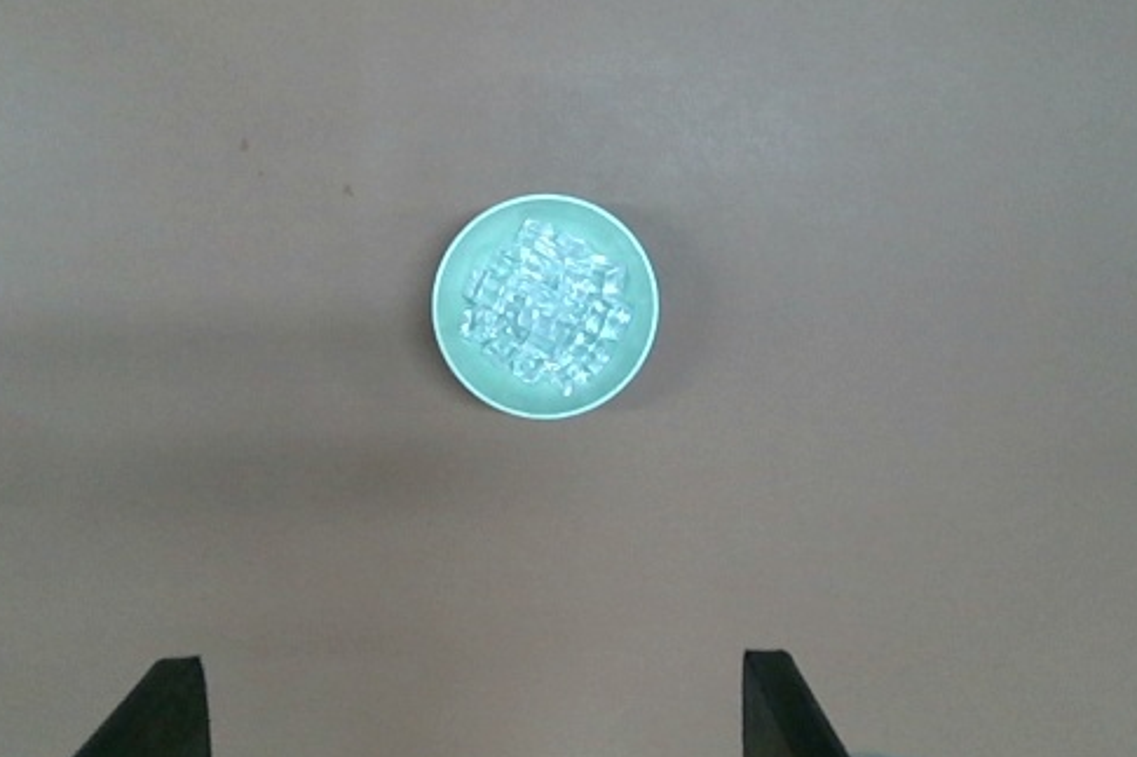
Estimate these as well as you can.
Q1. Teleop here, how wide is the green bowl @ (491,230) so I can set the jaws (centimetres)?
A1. 13.6 cm

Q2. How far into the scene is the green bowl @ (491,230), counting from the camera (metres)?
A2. 0.552 m

